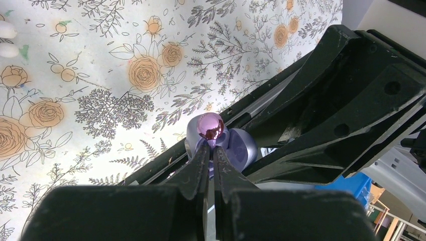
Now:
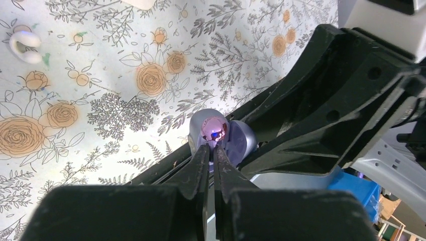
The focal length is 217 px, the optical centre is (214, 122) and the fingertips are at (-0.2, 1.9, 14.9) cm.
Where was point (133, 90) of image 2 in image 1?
[125, 86]
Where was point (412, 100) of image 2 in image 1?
out of view
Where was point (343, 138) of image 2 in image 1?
[350, 149]
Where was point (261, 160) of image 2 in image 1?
[262, 171]
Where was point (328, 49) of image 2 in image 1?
[340, 54]
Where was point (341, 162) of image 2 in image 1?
[345, 173]
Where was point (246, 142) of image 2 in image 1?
[247, 153]
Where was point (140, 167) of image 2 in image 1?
[133, 166]
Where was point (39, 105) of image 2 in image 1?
[19, 104]
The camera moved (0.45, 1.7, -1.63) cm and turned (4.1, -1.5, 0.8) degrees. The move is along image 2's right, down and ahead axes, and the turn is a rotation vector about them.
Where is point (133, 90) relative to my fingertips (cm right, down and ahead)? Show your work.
In image 1: (125, 86)
Lens distortion: small
With the camera's turn undone = (125, 86) rotated by (-4.1, 1.5, -0.8) degrees = (132, 103)
Shift in y = 103 - 90 = 13 px
Pixels from centre = 103 - 122 = -19 px
Depth = (focal length * move down - pixels from centre * move ahead) / shift = (217 * 1.7 - (-19) * (-1.63)) / 13 = (368.9 - 30.97) / 13 = 337.93 / 13 = 26.0 cm
Right of the camera = (x - centre x) * depth / focal length = (133 - 214) * 26.0 / 217 = -9.7 cm
Down from the camera = (y - centre y) * depth / focal length = (90 - 122) * 26.0 / 217 = -3.8 cm
Offset = (right, down, depth) - fingertips = (-9.7, -3.8, 26.0) - (-0.2, 1.9, 14.9) = (-9.5, -5.7, 11.1) cm
Between the fingers? no
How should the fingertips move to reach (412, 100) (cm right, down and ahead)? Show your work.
In image 1: out of view, so can't triangulate
Depth by eye ~ 13.4 cm
Right of the camera ~ 12.5 cm
Down from the camera ~ -1.4 cm
Offset = (right, down, depth) - fingertips = (12.5, -1.4, 13.4) - (-0.2, 1.9, 14.9) = (12.7, -3.3, -1.5) cm
Between the fingers? no
